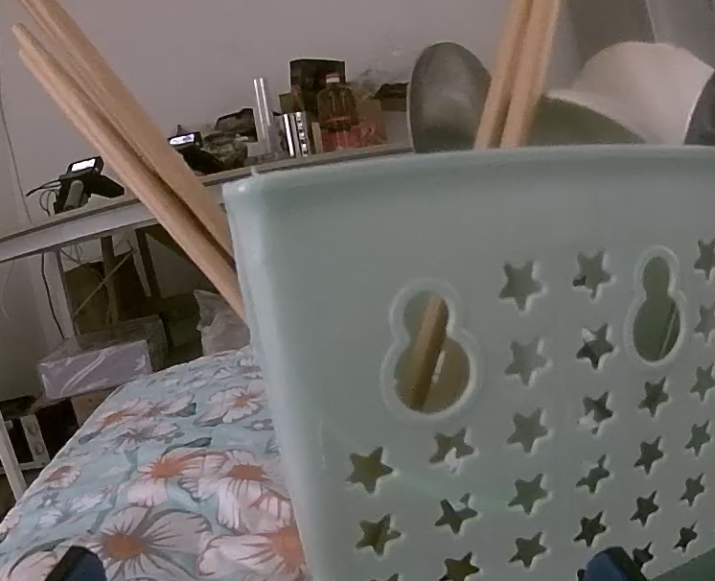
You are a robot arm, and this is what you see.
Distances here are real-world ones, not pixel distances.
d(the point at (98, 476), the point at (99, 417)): 0.157 m
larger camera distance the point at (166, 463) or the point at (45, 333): The point at (45, 333)
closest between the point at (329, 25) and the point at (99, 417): The point at (99, 417)
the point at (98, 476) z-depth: 0.304 m
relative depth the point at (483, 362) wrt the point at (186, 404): -0.297 m
